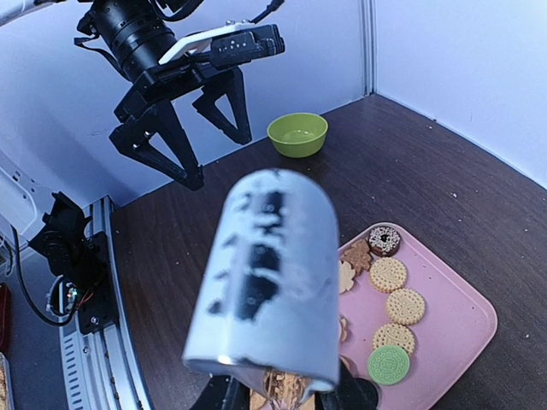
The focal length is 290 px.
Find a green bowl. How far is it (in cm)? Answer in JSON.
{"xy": [297, 133], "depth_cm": 57.1}
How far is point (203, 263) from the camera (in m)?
0.40
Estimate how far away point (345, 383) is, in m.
0.07
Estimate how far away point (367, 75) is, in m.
0.71
